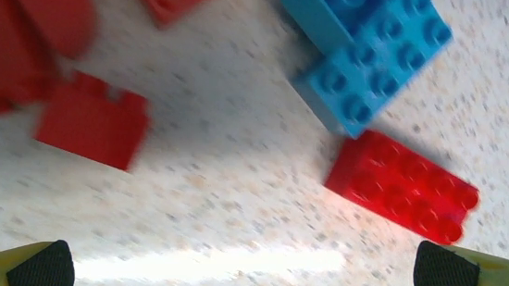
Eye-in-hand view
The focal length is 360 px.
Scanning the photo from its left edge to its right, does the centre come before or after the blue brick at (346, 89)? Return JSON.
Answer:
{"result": "before"}
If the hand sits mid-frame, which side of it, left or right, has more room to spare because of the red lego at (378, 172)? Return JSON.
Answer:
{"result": "left"}
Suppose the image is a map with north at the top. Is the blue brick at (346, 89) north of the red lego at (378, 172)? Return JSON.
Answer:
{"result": "yes"}
